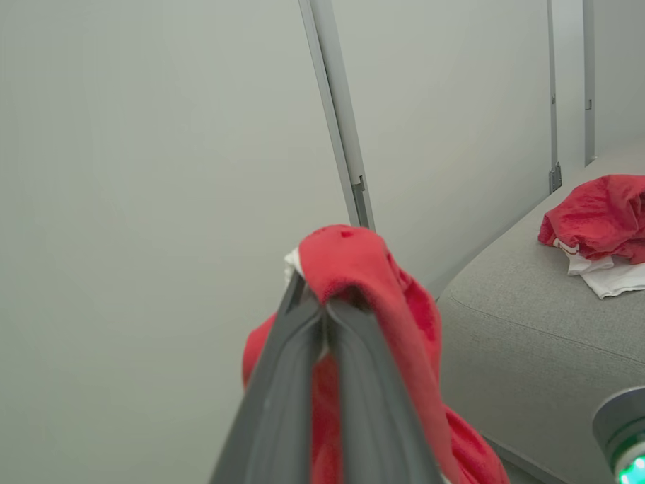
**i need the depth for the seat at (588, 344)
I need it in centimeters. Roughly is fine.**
about 39 cm

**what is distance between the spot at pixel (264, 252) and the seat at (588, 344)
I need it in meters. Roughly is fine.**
about 0.48 m

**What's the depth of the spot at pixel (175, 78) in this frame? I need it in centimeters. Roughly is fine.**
about 49 cm

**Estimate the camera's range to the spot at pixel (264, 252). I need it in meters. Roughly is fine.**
about 0.61 m

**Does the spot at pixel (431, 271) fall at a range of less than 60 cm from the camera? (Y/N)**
N

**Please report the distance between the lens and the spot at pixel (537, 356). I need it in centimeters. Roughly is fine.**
about 43 cm

